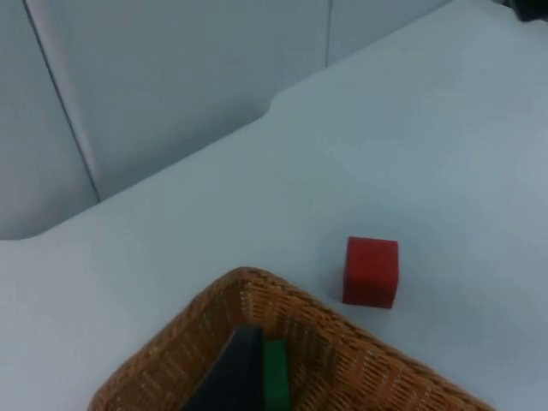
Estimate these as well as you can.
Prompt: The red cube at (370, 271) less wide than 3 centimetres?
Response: no

